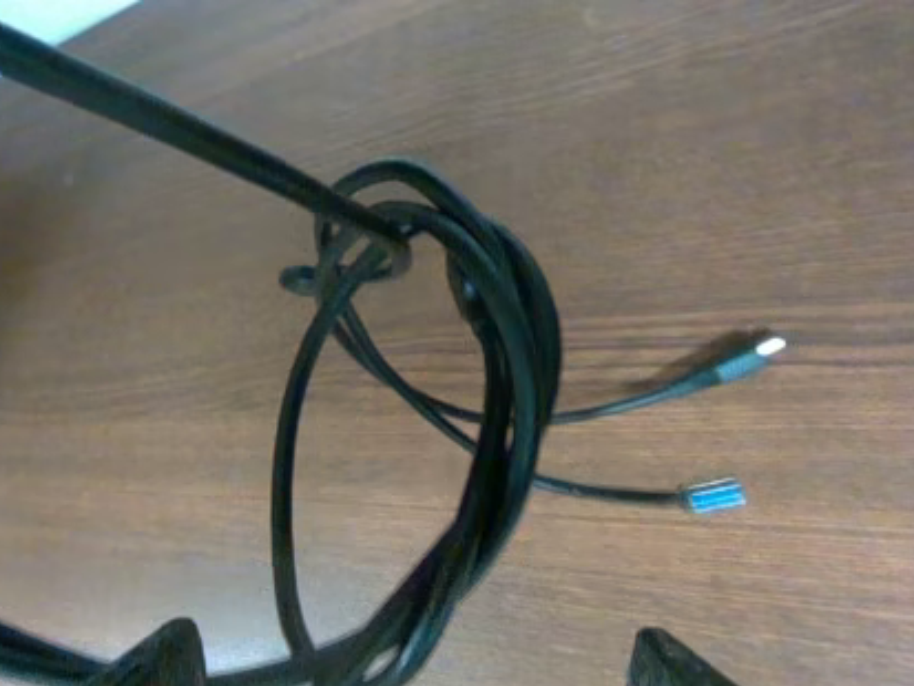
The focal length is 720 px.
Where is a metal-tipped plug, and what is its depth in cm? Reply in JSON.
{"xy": [715, 496], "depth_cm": 32.9}
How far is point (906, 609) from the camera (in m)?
0.283
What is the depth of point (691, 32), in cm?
38.7
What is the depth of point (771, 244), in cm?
34.1
